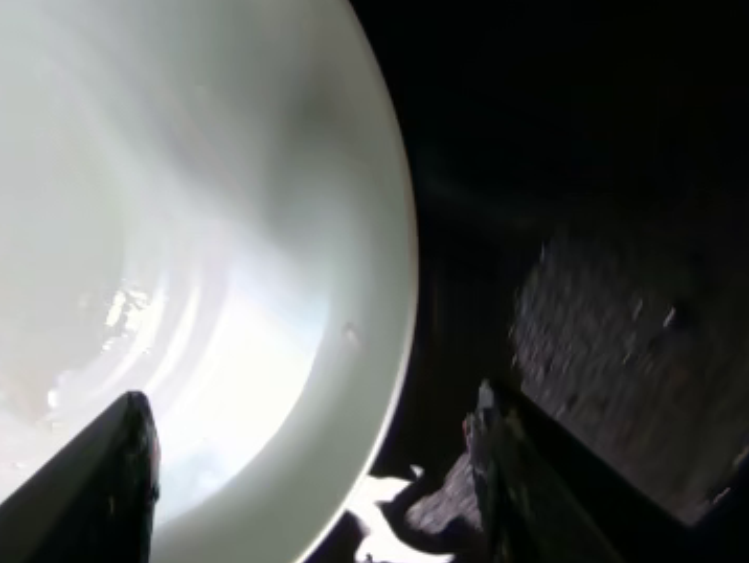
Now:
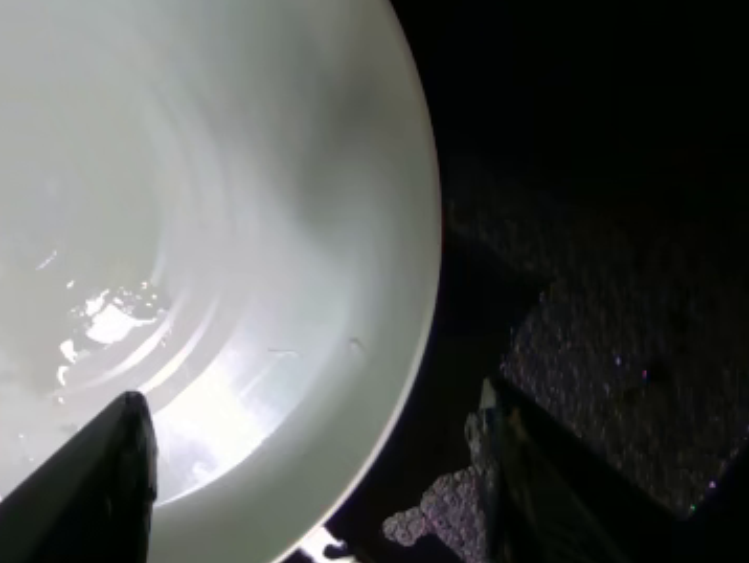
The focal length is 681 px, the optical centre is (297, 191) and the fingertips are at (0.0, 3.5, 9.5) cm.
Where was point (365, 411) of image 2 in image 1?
[365, 396]
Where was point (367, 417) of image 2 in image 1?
[368, 403]
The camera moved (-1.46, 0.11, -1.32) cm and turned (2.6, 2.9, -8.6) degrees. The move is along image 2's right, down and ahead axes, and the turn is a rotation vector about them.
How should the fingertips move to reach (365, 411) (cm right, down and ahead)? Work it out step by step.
Match in image 1: (365, 396)
Lens distortion: small
Corrected for the turn = (365, 396) rotated by (-2.6, -2.9, 8.6) degrees = (297, 435)
Parallax in x = 297 − 365 = -68 px
Pixels from centre = 297 − 297 = 0 px
Depth = (focal length × move right − pixels from centre × move ahead) ÷ parallax = (681 × (-1.46) − 0 × (-1.32)) ÷ (-68) = (-994.26 − 0) ÷ (-68) = -994.26 ÷ (-68) = 14.6 cm
Right of the camera = (x − centre x) × depth ÷ focal length = (365 − 297) × 14.6 ÷ 681 = 1.5 cm
Down from the camera = (y − centre y) × depth ÷ focal length = (411 − 191) × 14.6 ÷ 681 = 4.7 cm
Offset = (right, down, depth) − fingertips = (1.5, 4.7, 14.6) − (0.0, 3.5, 9.5) = (1.5, 1.2, 5.1) cm
Between the fingers? no
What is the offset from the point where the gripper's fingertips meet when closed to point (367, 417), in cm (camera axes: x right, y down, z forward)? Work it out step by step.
Match in image 1: (368, 403)
Lens distortion: small
Corrected for the turn = (368, 403) rotated by (-2.6, -2.9, 8.6) degrees = (299, 442)
Parallax in x = 299 − 367 = -68 px
Pixels from centre = 299 − 297 = 2 px
Depth = (focal length × move right − pixels from centre × move ahead) ÷ parallax = (681 × (-1.46) − 2 × (-1.32)) ÷ (-68) = (-994.26 − (-2.64)) ÷ (-68) = -991.62 ÷ (-68) = 14.6 cm
Right of the camera = (x − centre x) × depth ÷ focal length = (367 − 297) × 14.6 ÷ 681 = 1.5 cm
Down from the camera = (y − centre y) × depth ÷ focal length = (417 − 191) × 14.6 ÷ 681 = 4.8 cm
Offset = (right, down, depth) − fingertips = (1.5, 4.8, 14.6) − (0.0, 3.5, 9.5) = (1.5, 1.3, 5.1) cm
Between the fingers? no
